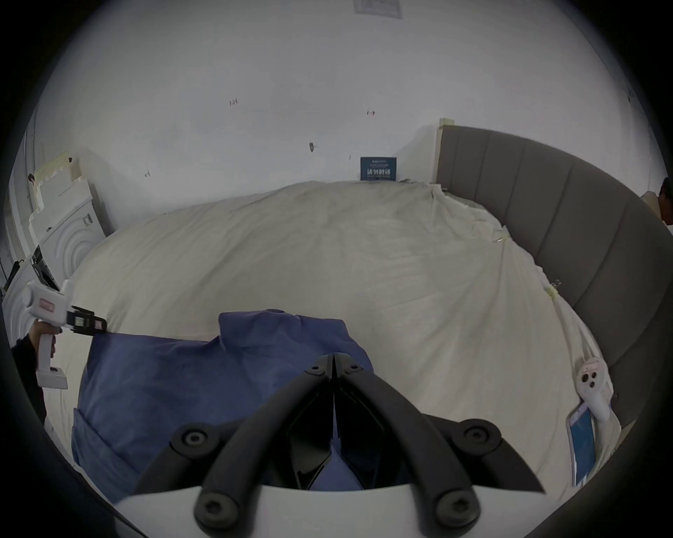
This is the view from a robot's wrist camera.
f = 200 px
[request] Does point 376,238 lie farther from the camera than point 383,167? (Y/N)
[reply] N
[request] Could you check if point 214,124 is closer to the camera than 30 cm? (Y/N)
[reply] N
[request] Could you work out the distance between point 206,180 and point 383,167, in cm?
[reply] 89.0 cm
